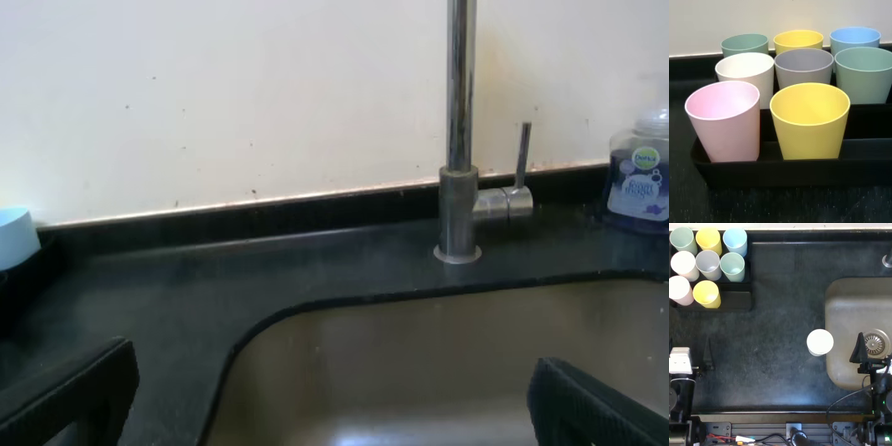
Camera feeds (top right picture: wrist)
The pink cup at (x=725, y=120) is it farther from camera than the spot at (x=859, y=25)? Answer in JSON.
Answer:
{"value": false}
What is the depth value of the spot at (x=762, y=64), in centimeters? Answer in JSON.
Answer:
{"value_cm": 36.5}
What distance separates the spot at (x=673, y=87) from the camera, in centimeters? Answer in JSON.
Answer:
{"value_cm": 48.6}
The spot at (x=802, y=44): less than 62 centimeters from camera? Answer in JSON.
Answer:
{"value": true}
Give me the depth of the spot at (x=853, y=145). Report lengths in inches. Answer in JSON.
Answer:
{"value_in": 12.8}
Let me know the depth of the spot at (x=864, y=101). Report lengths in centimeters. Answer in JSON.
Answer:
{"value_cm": 32.8}
